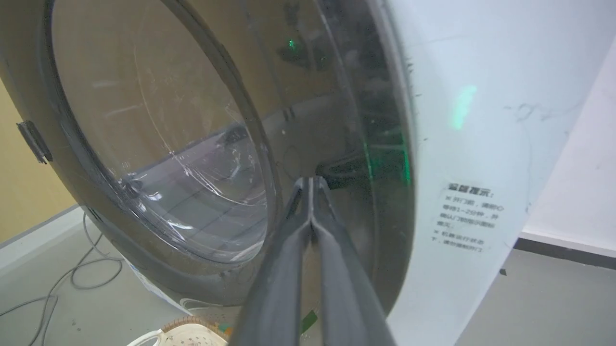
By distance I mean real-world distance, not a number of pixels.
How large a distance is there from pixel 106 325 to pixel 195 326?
1.099 feet

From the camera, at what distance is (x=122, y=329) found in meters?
0.526

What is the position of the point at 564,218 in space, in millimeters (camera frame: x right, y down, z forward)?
(678, 125, 586)

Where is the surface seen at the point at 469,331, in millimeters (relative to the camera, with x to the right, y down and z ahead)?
(357, 351, 498)

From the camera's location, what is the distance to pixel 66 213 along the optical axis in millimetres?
862

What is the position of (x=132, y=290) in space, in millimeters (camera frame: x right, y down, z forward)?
(-464, 318, 612)

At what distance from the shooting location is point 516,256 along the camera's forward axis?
0.650m

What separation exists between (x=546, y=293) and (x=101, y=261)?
1.233 metres

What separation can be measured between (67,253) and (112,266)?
20.6cm

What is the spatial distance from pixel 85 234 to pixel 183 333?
0.705 metres

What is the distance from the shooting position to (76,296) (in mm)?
600

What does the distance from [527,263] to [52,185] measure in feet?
5.085

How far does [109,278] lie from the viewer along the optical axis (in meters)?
0.649

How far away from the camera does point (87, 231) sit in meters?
0.810

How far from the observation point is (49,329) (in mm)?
523

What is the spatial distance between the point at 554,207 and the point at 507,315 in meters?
0.305

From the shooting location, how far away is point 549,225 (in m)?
0.606

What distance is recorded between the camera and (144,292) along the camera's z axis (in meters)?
0.607
